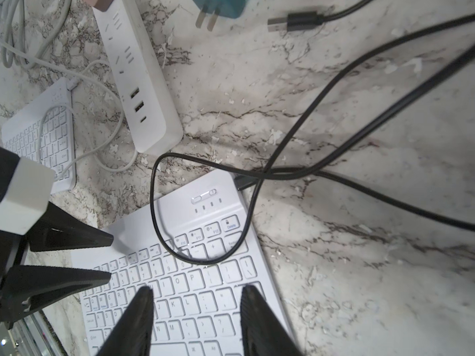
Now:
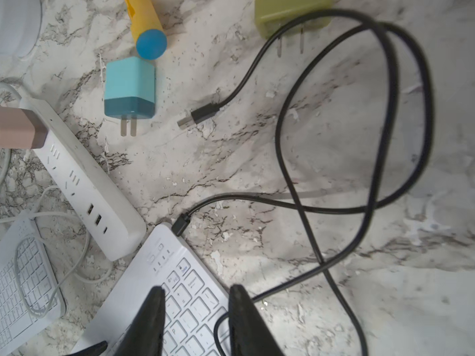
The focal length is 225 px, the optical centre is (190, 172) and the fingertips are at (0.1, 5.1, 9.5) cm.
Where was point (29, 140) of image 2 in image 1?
out of view
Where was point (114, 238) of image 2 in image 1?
[148, 130]
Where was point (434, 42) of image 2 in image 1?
out of view
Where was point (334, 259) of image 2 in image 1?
[379, 240]
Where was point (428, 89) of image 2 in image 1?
out of view
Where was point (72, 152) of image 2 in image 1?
[134, 28]
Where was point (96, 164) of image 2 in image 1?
[153, 53]
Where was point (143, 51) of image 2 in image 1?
out of view
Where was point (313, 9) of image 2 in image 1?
out of view
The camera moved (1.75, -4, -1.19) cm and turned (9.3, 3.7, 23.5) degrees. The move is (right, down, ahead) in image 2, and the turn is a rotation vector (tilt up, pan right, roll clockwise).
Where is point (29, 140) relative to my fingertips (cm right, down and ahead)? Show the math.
In image 1: out of view, so can't triangulate
Depth ≈ 23.9 cm
Right of the camera ≈ -17.2 cm
Down from the camera ≈ -3.2 cm
From the fingertips = (right, down, depth) - fingertips = (-17.2, -3.2, 23.9) - (0.1, 5.1, 9.5) = (-17.3, -8.3, 14.4) cm
Between the fingers? no
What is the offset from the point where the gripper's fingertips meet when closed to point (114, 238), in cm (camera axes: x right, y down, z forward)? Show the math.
In image 1: (148, 130)
Lens distortion: small, but non-square pixels can throw off triangulation
Depth ≈ 20.7 cm
Right of the camera ≈ -7.1 cm
Down from the camera ≈ 5.7 cm
From the fingertips = (right, down, depth) - fingertips = (-7.1, 5.7, 20.7) - (0.1, 5.1, 9.5) = (-7.2, 0.6, 11.2) cm
Between the fingers? no
